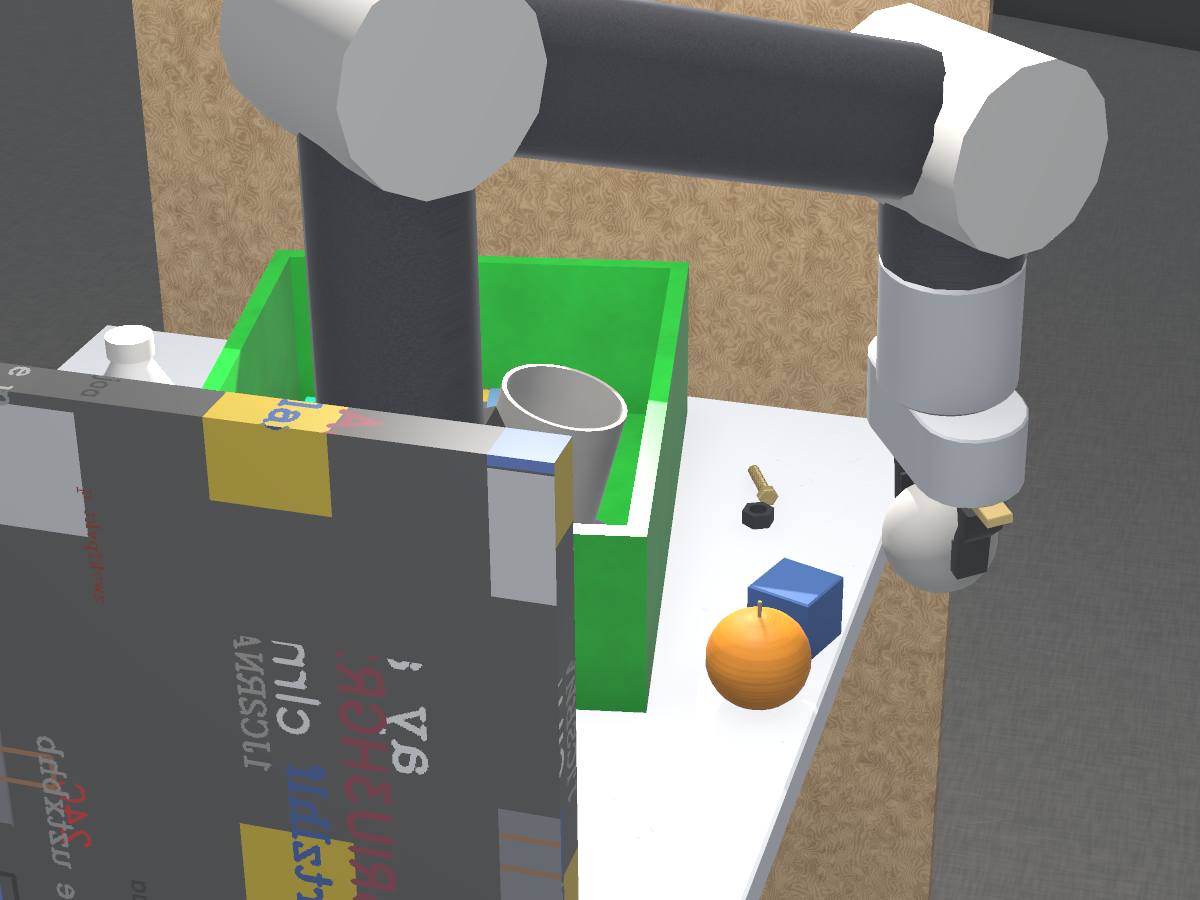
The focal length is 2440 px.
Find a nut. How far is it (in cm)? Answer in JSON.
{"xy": [758, 515], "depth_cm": 163.7}
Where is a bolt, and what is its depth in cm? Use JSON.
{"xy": [762, 486], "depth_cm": 167.5}
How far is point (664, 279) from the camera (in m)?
1.738
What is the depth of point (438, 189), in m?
0.999
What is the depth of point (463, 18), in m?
0.974
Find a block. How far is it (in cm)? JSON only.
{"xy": [803, 599], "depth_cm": 147.7}
